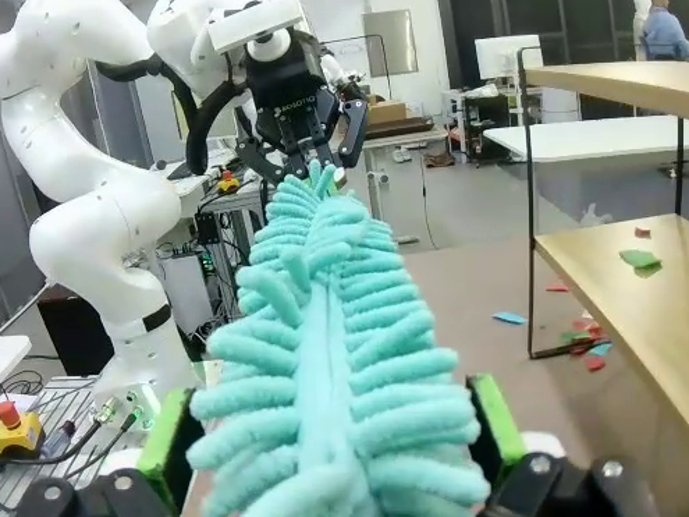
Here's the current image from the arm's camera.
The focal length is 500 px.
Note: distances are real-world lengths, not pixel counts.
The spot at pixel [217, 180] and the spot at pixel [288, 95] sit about 1.95 meters from each other.
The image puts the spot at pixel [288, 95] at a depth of 0.45 meters.
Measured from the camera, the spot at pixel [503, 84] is 4.90 meters away.
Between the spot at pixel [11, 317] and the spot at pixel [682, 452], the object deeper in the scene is the spot at pixel [11, 317].
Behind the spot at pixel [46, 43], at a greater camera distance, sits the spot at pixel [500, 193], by 3.47 meters.
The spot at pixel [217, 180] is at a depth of 2.31 meters.
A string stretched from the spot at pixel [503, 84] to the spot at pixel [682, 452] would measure 5.13 meters.
